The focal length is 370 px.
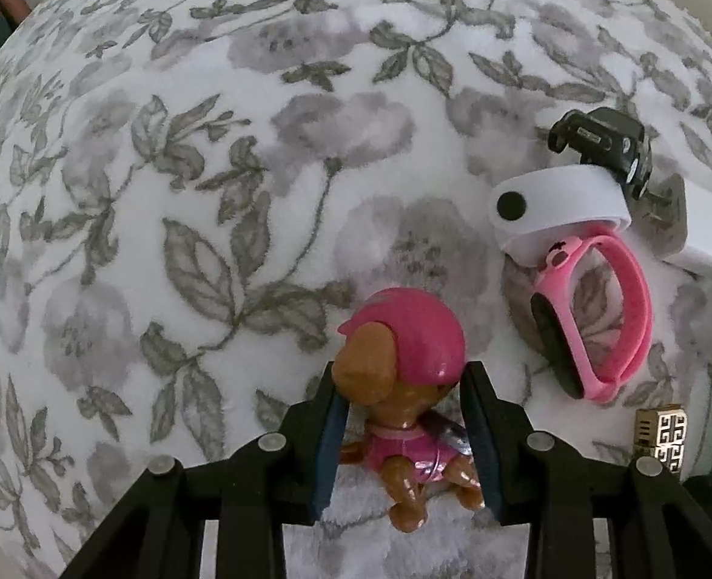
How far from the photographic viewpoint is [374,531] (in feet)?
0.403

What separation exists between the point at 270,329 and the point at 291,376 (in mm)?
20

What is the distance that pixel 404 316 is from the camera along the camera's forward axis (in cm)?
9.7

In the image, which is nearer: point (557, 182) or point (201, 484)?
point (201, 484)

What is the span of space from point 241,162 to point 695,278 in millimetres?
234

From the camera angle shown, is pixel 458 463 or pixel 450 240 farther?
pixel 450 240

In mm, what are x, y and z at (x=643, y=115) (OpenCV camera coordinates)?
(164, -102, 151)

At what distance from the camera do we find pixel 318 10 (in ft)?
0.606

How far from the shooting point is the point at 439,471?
10.6cm

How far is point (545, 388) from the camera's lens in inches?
5.08

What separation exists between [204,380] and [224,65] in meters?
0.166

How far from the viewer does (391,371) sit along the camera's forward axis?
0.091 metres

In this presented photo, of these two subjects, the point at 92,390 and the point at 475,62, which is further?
the point at 475,62

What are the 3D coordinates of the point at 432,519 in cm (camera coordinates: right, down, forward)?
(2.7, 8.9, 12.2)

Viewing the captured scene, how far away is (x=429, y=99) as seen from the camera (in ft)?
0.529

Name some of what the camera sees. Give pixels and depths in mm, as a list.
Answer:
- toy pup (403, 395): 96 mm

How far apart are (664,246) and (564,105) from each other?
3.54 inches

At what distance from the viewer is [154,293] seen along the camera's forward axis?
0.150 metres
